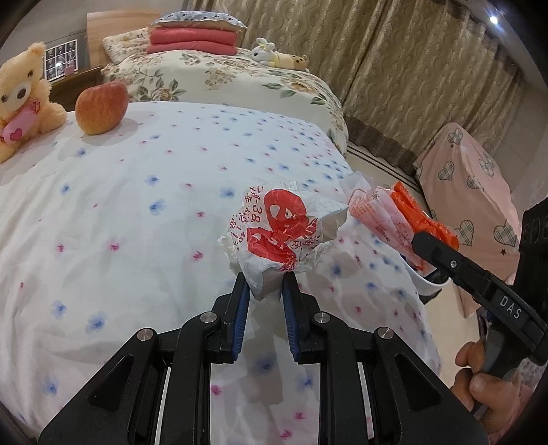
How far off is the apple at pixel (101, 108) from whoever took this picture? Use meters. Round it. 0.19
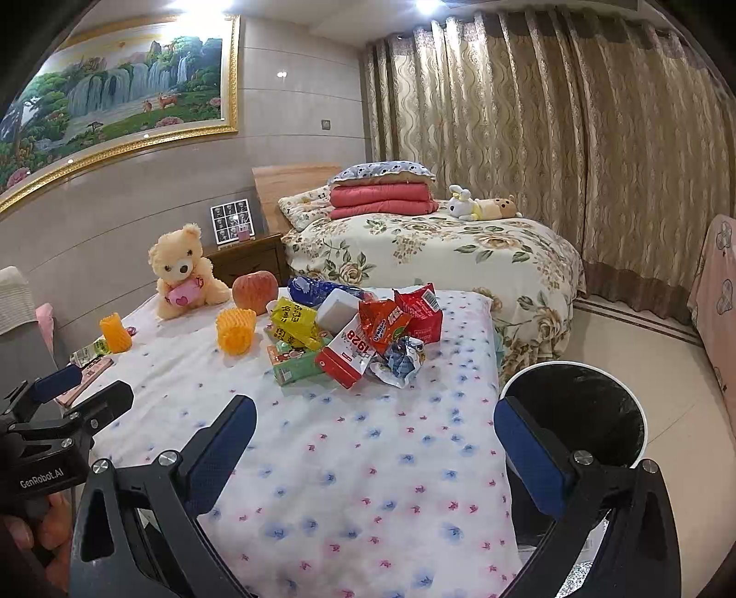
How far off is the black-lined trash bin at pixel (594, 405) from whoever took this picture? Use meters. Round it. 0.29
